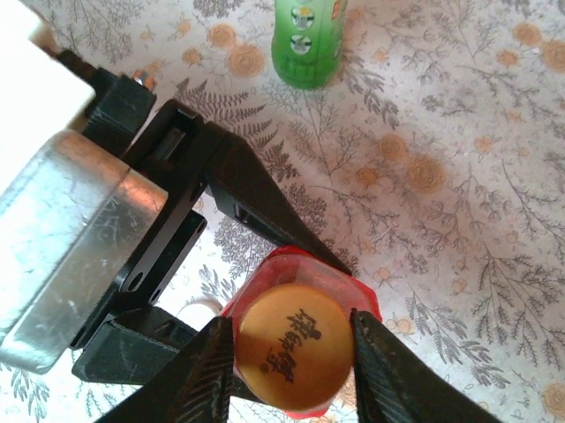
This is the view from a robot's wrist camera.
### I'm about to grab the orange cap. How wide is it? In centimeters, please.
About 3.0 cm, judging by the image.

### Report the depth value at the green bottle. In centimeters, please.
That's 26.6 cm.

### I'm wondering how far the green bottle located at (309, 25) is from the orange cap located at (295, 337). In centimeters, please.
Straight line: 25.3 cm.

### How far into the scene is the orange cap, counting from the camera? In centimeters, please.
I'd say 8.8 cm.

